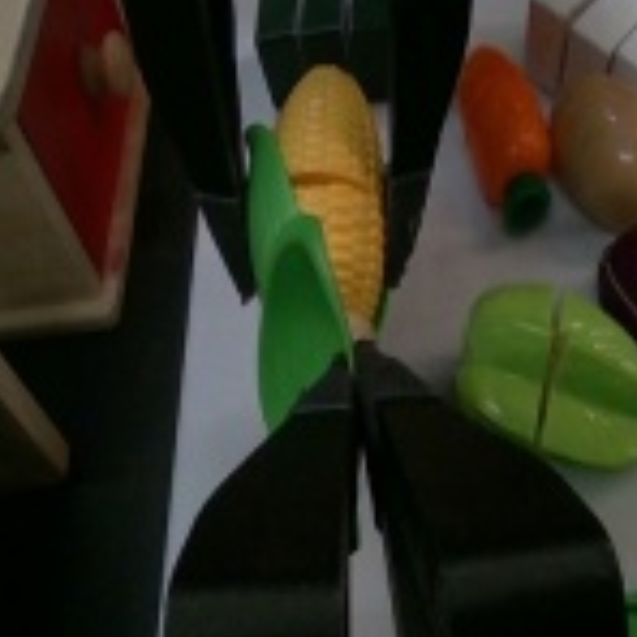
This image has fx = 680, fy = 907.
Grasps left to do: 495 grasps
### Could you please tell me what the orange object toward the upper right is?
It is a toy carrot with a green top.

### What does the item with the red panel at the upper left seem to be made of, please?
It seems to be made mostly of light-coloured wood.

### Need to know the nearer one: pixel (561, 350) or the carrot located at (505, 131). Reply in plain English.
I'd say pixel (561, 350).

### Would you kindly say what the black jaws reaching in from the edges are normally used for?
They are normally used for gripping and picking up objects.

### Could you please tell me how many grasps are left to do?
495 grasps

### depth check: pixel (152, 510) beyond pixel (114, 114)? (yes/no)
No

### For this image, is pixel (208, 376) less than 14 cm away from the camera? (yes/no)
No

